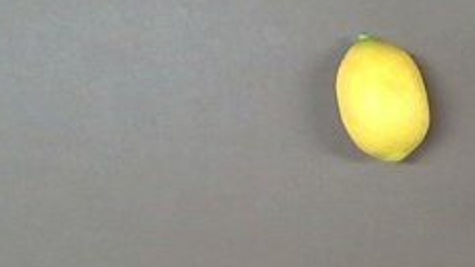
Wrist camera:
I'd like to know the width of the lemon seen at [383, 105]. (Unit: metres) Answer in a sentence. Side to side, the width of the lemon seen at [383, 105] is about 0.061 metres.
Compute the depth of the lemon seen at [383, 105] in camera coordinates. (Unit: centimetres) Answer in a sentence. Looking through the camera, the lemon seen at [383, 105] is about 53.0 centimetres away.
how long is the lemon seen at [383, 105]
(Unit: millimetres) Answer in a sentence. End to end, the lemon seen at [383, 105] spans about 87 millimetres.
